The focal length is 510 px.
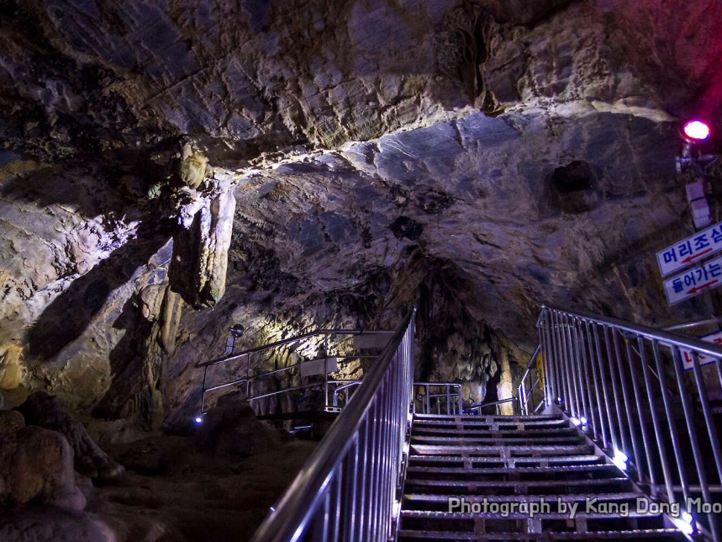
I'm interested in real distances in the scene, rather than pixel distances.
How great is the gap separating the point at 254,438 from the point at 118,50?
15.5 ft

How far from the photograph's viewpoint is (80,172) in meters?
6.50

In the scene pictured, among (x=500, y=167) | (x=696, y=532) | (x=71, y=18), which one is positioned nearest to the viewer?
(x=696, y=532)

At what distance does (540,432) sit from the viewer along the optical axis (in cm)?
463

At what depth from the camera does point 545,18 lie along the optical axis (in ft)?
15.8

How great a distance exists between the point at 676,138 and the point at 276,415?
6.86 metres

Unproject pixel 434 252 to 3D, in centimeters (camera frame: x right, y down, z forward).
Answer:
(170, -42, 1170)

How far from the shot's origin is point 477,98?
5569 mm

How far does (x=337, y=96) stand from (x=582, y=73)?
103 inches

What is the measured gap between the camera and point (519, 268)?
1024cm

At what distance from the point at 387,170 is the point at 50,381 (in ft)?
21.2

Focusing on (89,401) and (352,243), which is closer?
(89,401)

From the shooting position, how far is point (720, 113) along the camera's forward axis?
506cm

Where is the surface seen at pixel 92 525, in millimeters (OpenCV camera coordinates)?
(-1644, 1558, 3063)

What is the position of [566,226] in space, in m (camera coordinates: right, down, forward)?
(3.33, -0.72, 8.30)

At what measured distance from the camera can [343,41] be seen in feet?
17.2

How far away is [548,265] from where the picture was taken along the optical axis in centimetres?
951

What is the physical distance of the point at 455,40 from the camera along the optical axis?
17.1 feet

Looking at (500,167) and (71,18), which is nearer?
(71,18)

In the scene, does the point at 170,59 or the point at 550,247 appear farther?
the point at 550,247

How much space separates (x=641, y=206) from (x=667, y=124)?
4.76 feet

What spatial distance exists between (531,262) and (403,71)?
550 centimetres

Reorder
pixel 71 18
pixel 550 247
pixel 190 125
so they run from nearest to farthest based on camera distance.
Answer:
1. pixel 71 18
2. pixel 190 125
3. pixel 550 247
